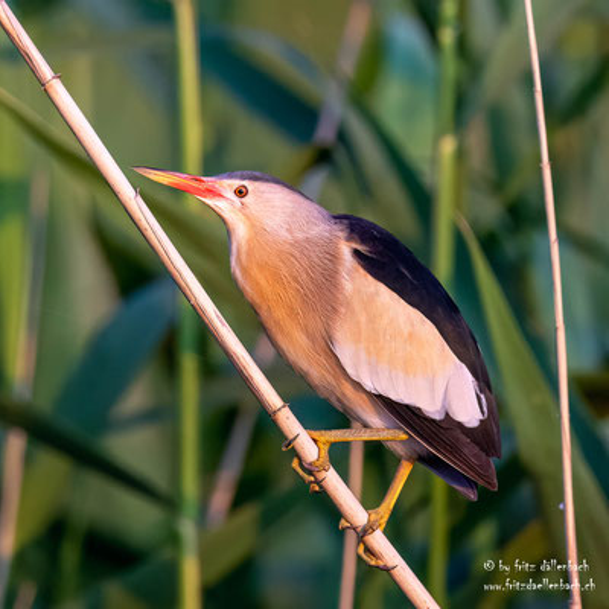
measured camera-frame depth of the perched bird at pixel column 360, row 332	85.1 cm
